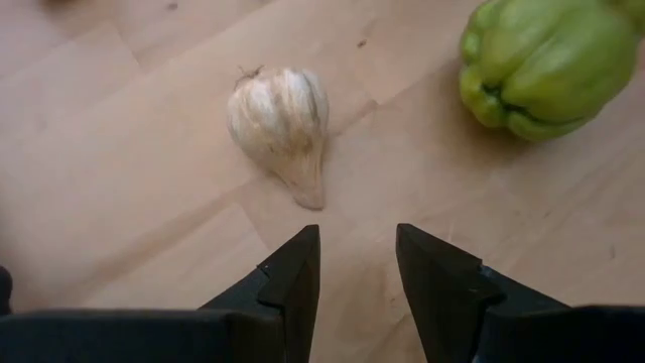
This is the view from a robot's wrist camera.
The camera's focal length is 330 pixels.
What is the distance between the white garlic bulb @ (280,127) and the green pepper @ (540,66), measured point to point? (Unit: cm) about 10.4 cm
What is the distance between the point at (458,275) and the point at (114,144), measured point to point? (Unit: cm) about 18.3 cm
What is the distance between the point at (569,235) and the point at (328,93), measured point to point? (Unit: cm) about 14.4 cm
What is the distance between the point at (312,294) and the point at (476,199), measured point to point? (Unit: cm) about 11.0 cm
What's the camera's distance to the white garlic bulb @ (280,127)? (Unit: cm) about 13.6 cm
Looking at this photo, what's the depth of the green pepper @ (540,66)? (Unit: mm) about 124 mm
